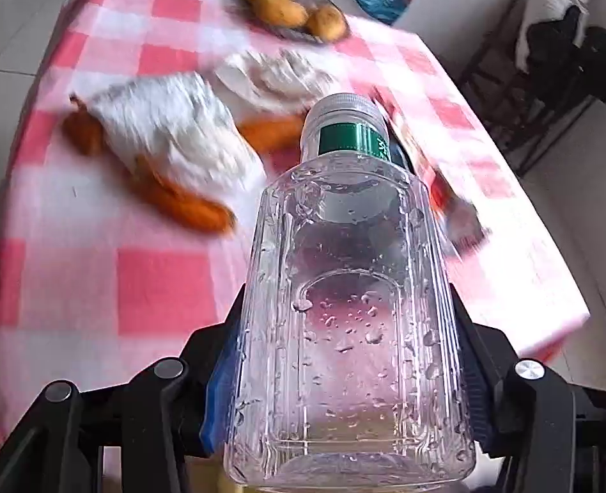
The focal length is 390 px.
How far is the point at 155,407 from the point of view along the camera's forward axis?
0.071 metres

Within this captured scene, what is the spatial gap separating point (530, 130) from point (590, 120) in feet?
0.900

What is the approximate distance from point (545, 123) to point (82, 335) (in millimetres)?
1476

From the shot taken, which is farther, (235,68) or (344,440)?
(235,68)

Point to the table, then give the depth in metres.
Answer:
[105, 276], 0.193 metres

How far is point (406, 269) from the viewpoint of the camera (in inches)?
3.98

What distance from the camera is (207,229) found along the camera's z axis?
9.11 inches

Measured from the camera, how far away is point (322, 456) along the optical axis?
0.253 feet

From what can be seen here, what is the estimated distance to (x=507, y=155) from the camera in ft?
4.313

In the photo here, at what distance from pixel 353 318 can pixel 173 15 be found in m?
0.380

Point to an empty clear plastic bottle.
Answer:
[348, 321]

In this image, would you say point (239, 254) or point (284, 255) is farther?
point (239, 254)

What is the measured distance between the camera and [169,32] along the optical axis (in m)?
0.321

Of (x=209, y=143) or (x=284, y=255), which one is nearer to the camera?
(x=284, y=255)

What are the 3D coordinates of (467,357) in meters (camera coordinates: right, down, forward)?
(0.039, 0.028, 0.087)

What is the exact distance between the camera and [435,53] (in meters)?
1.385

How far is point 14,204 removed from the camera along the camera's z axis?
0.186m

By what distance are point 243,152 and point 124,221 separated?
0.295 ft

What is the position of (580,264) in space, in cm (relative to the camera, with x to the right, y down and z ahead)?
(101.9, 10.0, 120.6)
